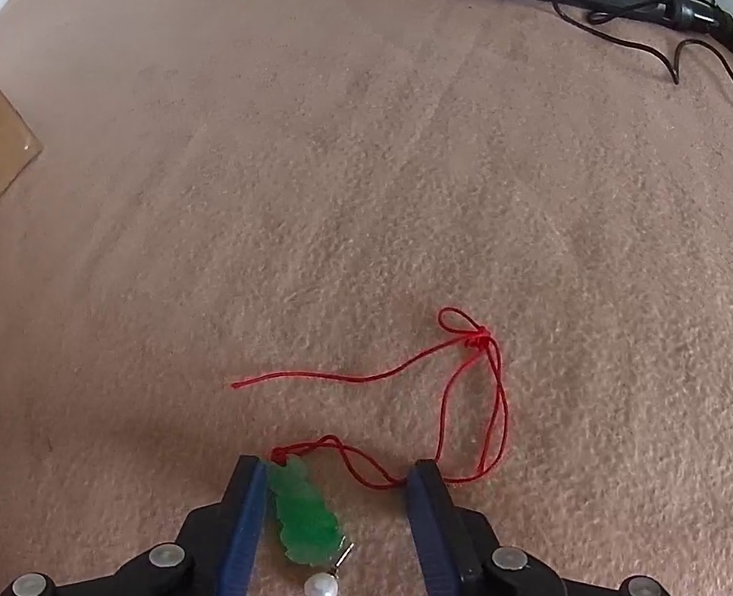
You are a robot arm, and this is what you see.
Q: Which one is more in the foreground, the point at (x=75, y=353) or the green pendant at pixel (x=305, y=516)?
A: The green pendant at pixel (x=305, y=516) sits closer.
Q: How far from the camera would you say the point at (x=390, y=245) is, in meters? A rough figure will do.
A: It's about 0.16m away.
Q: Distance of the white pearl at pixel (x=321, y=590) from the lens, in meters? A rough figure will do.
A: 0.10m.
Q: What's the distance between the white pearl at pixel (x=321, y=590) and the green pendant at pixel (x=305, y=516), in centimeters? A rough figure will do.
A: The distance is about 2cm.
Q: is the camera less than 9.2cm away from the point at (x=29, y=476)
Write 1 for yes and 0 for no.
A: 0
